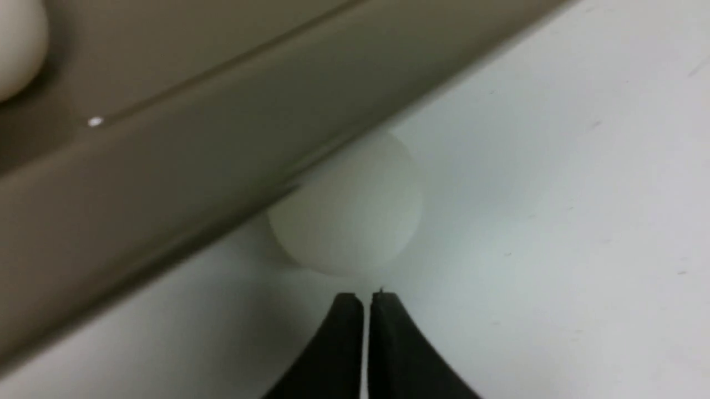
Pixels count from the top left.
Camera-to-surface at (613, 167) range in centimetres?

roughly 19.8 centimetres

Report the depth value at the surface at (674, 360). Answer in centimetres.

roughly 17.3 centimetres

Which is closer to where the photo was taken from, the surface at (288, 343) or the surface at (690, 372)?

the surface at (288, 343)

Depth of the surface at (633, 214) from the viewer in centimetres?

roughly 19.2 centimetres

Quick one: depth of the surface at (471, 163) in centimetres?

roughly 17.9 centimetres

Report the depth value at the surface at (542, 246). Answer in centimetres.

roughly 17.5 centimetres

